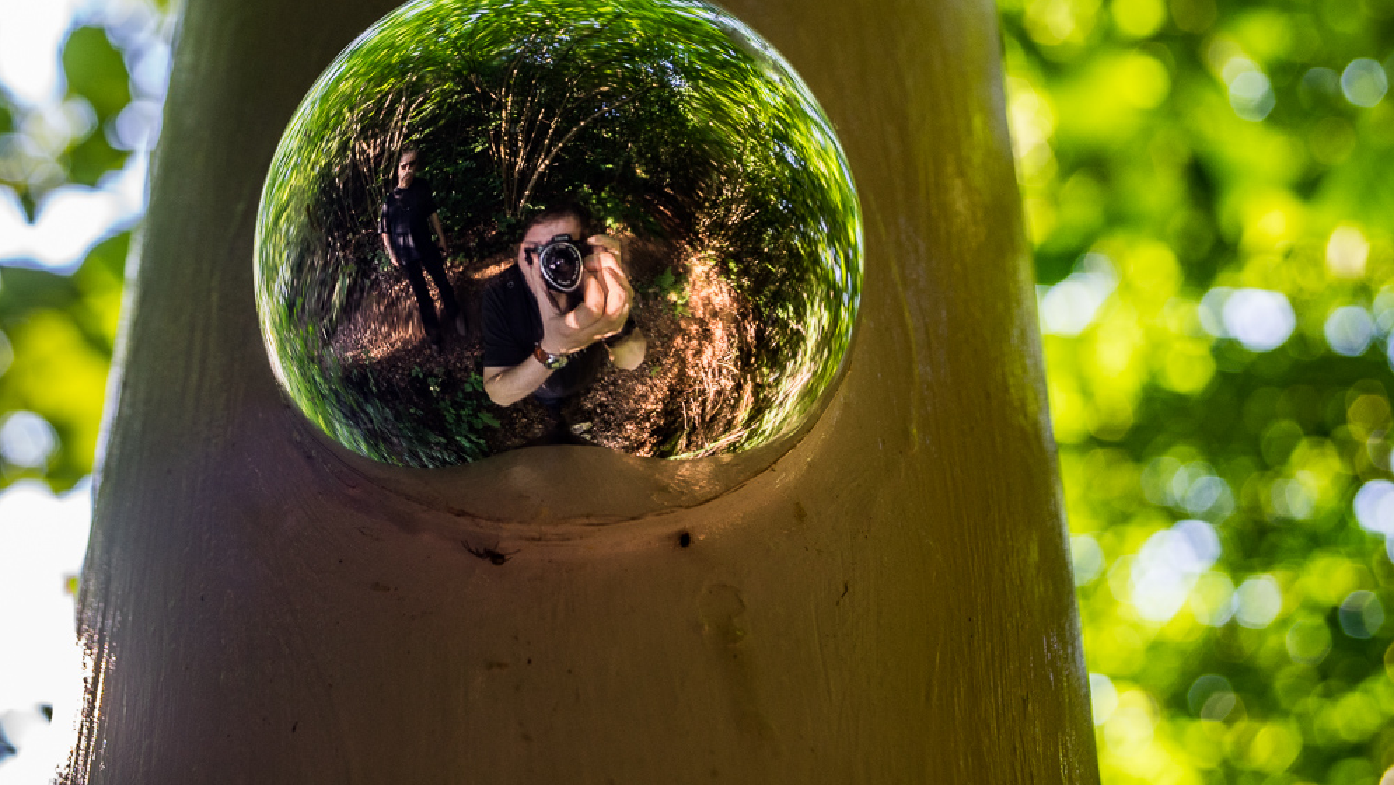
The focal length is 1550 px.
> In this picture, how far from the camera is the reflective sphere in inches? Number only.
10
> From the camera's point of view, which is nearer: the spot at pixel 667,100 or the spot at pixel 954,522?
spot at pixel 667,100
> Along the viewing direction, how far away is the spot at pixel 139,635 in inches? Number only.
12
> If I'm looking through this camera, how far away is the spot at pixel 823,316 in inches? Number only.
11
